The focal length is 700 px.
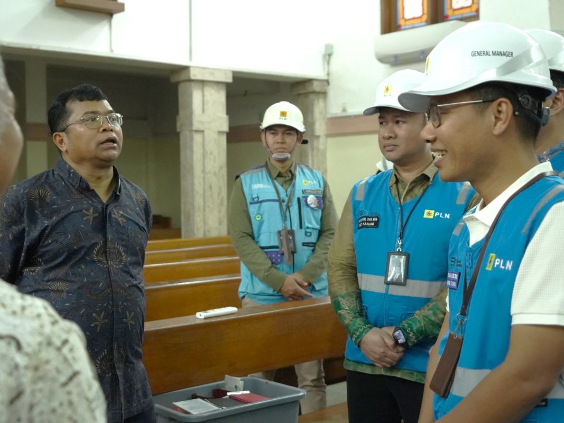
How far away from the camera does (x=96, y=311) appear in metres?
2.10

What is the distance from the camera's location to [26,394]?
69cm

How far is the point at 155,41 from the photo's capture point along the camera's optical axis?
7.80 metres

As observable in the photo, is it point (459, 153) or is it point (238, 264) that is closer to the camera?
point (459, 153)

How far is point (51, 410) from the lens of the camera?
2.32 ft

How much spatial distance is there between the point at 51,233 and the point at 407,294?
44.4 inches

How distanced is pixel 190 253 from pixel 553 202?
4.83 m

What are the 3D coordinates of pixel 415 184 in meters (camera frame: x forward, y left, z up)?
(2.30, -0.44, 0.09)

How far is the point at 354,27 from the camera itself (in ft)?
29.8

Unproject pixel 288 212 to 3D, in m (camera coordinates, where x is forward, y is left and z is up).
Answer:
(3.77, -0.03, 0.00)

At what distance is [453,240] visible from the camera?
62.9 inches

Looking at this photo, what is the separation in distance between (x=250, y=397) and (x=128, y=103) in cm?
1174

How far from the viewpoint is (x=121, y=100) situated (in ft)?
44.1

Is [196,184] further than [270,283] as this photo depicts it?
Yes

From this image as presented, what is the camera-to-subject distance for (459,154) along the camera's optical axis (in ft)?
4.66

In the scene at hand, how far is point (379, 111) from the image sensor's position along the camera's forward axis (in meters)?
2.46

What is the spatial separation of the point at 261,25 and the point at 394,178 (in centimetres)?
678

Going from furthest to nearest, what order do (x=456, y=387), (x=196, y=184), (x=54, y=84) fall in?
1. (x=54, y=84)
2. (x=196, y=184)
3. (x=456, y=387)

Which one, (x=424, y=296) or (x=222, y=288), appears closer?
(x=424, y=296)

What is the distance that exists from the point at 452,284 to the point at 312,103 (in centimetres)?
808

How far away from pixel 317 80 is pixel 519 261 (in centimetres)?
835

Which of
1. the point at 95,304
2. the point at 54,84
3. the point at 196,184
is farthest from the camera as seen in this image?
the point at 54,84

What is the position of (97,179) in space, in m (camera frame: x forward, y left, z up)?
(2.32, 0.62, 0.11)
